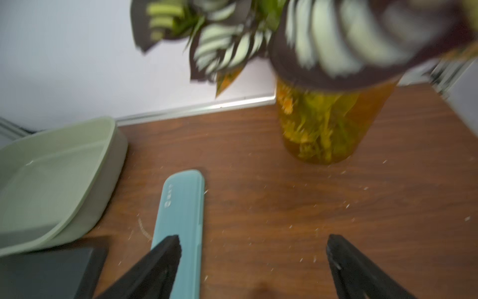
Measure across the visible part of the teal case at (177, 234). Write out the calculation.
Actual size: about 7.8 cm
Edge pixels: (153, 233), (202, 235)
Size in pixels = sqrt((202 - 153)^2 + (235 - 233)^2) = 49 px
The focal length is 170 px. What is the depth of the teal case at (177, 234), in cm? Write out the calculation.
Distance from the camera = focal length * actual size / size in pixels = 170 * 7.8 / 49 = 27.1 cm
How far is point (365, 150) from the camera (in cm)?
28.6
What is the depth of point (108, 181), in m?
0.32
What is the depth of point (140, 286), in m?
0.07
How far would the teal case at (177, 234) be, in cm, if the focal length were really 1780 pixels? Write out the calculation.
Distance from the camera = focal length * actual size / size in pixels = 1780 * 7.8 / 49 = 283.3 cm
